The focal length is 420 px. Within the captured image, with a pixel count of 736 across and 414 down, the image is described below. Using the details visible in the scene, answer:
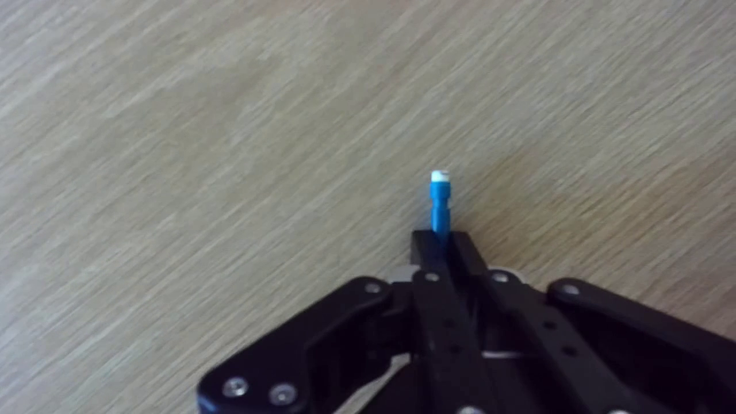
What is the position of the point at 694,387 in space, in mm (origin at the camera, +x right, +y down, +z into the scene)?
(73, 40, 95)

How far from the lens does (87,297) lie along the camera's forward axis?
167 mm

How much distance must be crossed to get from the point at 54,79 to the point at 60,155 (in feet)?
0.099

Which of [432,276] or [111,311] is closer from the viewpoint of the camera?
[432,276]

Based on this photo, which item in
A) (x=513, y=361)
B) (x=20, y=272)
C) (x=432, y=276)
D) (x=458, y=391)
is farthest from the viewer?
(x=20, y=272)

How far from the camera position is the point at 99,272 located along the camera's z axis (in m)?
0.167

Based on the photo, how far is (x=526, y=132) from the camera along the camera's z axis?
0.175 metres

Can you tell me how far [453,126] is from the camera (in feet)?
0.569

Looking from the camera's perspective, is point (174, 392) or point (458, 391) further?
point (174, 392)

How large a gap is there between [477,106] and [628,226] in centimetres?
8.1

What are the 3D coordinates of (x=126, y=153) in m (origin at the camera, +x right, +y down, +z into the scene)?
(-0.096, -0.022, 0.168)

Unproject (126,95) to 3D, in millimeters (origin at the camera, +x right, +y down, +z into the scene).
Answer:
(-96, -45, 168)

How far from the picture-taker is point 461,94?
0.174m

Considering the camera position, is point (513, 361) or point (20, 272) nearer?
point (513, 361)

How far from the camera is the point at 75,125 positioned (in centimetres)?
16.7

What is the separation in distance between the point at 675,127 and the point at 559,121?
5.0 centimetres

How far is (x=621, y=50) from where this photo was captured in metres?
0.176

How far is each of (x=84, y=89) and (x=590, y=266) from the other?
0.217m

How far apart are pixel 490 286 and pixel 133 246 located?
5.38 inches

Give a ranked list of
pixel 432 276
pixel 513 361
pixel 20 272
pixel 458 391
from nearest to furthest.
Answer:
pixel 458 391 → pixel 513 361 → pixel 432 276 → pixel 20 272

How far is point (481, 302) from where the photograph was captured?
128 millimetres

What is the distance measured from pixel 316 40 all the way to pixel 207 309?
4.61 inches

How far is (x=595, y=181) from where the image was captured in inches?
6.92
